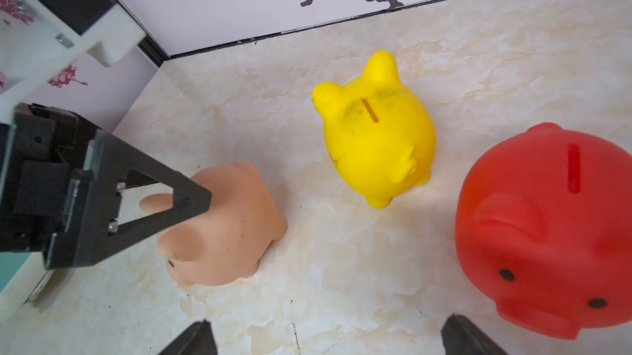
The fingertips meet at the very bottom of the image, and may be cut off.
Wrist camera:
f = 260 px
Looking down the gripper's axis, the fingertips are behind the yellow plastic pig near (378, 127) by 14.8 cm.
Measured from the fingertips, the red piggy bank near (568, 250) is 12.5 cm away.
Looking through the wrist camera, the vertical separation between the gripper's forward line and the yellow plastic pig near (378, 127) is 3.3 cm up.
